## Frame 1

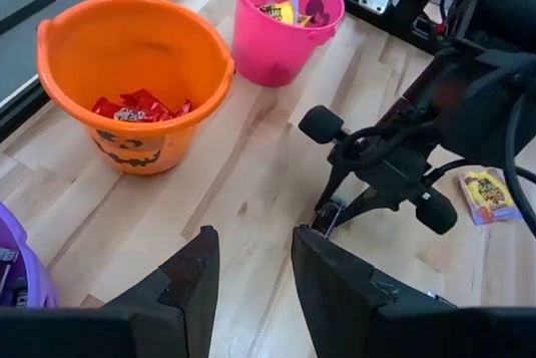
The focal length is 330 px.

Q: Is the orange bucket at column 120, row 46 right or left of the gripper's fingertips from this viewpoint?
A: left
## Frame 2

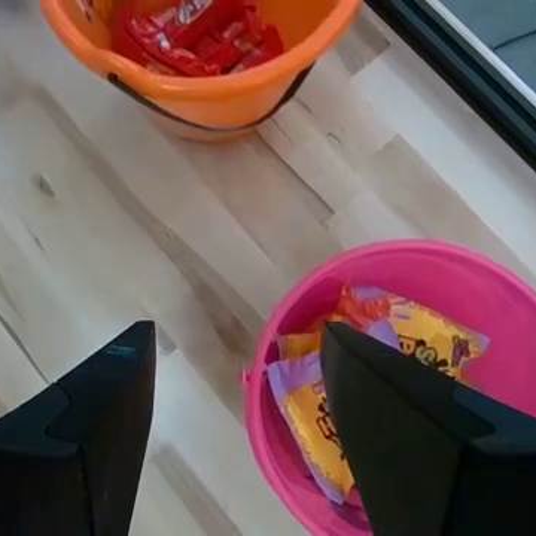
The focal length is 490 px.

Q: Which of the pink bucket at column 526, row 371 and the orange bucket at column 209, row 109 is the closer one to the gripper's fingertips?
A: orange bucket
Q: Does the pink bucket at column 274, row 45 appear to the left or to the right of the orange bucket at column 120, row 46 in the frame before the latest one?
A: right
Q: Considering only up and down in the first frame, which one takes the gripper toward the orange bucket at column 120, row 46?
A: up
